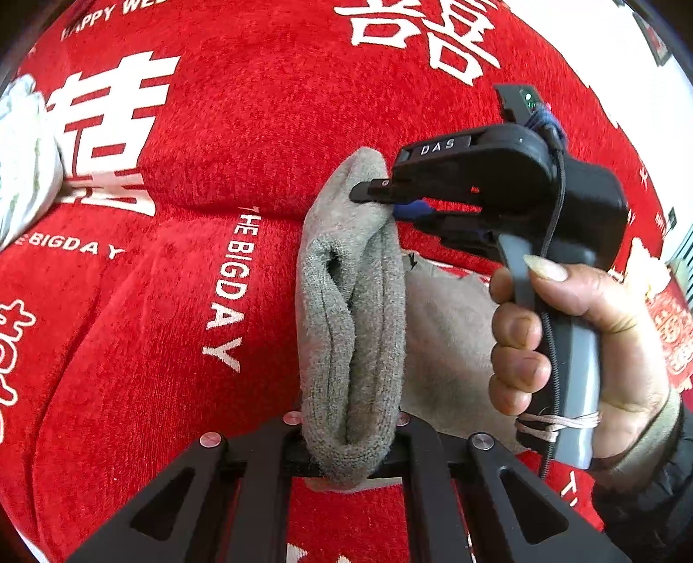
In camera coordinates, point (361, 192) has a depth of 18.9 centimetres.
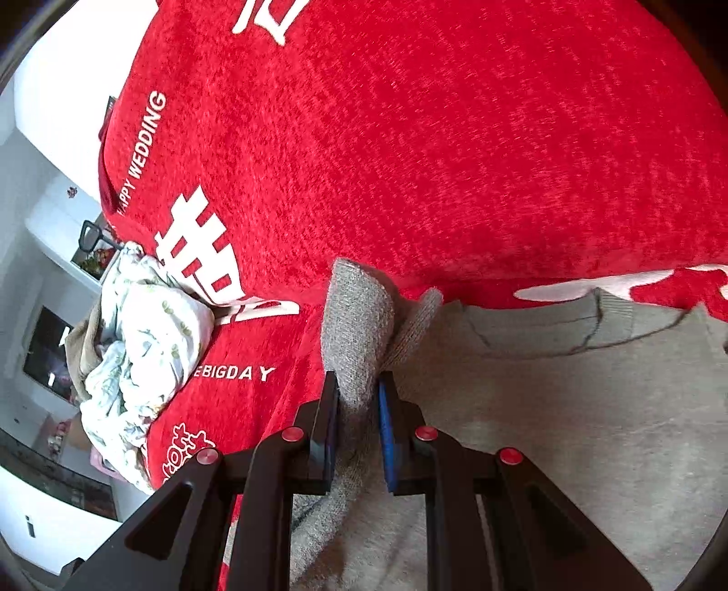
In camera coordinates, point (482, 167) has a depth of 14.3 centimetres.
